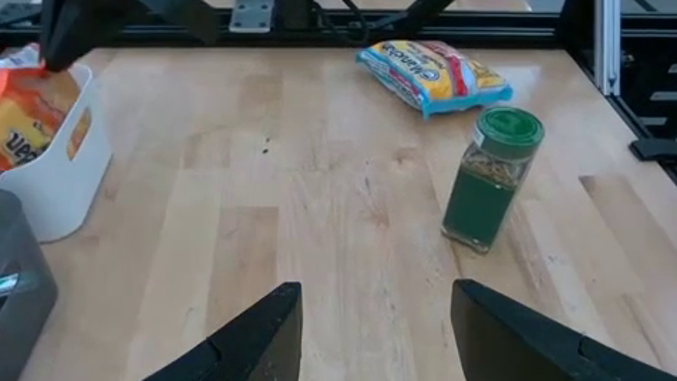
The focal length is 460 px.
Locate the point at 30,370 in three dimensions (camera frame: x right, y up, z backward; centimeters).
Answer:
(-19.6, -11.5, -28.2)

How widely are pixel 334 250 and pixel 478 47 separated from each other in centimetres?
39.1

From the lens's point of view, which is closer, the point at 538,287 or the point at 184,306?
the point at 184,306

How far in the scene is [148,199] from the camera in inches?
15.50

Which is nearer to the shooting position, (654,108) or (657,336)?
(657,336)

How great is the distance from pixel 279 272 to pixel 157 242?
0.336 feet

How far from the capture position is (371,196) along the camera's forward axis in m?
0.406

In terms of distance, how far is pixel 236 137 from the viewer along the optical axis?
461 mm

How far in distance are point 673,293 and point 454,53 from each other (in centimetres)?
31.2

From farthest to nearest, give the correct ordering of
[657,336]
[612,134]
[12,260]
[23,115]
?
[612,134] → [657,336] → [23,115] → [12,260]

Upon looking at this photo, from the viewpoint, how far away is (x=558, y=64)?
0.594m

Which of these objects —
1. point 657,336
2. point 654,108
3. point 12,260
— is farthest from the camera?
point 654,108

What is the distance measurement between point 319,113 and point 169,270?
0.235 metres

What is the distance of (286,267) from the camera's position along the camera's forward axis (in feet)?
1.142

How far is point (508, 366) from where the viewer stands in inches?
3.06

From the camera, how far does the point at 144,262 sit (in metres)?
0.346

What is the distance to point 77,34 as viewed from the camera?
31.4 centimetres

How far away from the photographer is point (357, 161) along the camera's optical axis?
44.1cm

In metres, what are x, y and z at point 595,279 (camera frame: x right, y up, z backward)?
(0.197, -0.069, -0.352)

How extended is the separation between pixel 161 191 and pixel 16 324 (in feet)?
0.519

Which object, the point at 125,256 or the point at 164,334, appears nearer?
the point at 164,334

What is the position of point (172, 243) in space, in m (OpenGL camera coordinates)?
(-0.131, -0.042, -0.360)

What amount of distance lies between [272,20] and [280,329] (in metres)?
0.584
